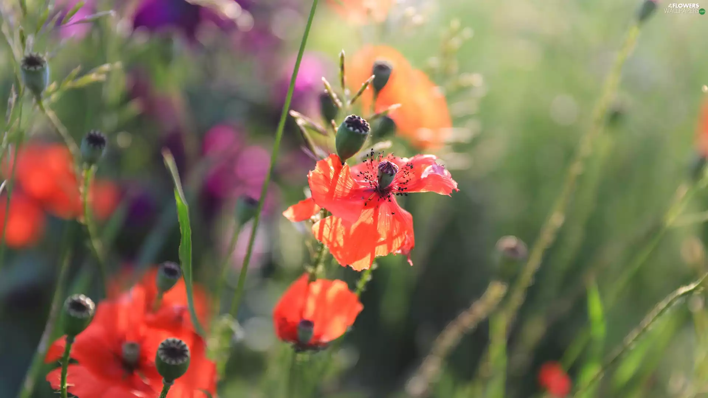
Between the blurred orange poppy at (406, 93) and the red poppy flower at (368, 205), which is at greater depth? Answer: blurred orange poppy
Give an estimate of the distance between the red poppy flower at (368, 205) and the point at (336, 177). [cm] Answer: 2.1
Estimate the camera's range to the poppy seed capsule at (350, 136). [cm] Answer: 31.5
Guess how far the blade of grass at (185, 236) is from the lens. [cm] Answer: 30.6
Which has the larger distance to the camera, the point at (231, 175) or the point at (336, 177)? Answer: point at (231, 175)
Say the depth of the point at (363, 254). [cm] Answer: 31.9
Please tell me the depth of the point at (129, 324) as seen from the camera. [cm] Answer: 35.7
